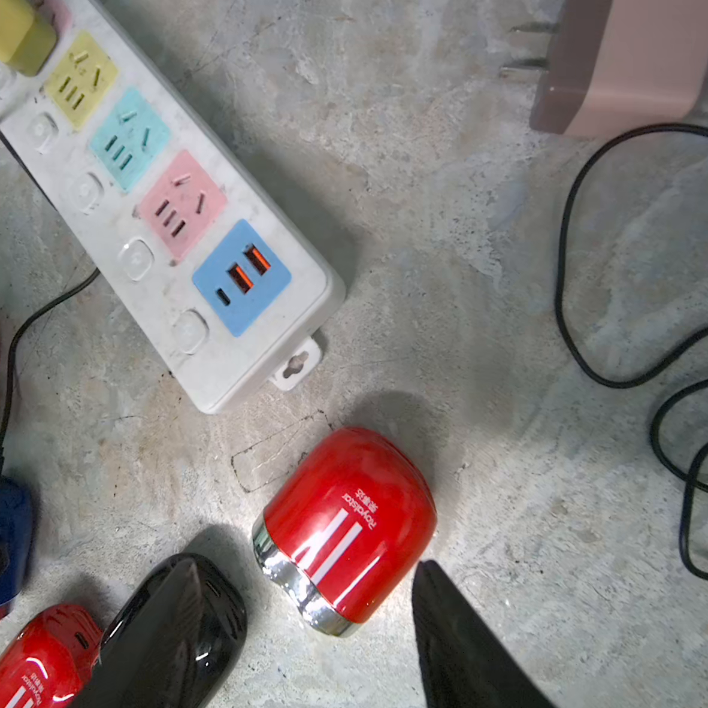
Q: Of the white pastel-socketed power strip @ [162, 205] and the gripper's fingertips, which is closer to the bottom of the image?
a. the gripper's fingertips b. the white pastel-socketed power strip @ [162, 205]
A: a
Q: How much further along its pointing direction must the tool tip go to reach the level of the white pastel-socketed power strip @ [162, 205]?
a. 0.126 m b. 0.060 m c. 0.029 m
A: a
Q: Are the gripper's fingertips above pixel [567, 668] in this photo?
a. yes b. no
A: a
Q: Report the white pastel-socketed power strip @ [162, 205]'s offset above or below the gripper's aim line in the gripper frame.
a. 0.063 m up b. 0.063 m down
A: a
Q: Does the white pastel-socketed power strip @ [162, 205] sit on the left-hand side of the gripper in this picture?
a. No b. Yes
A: b
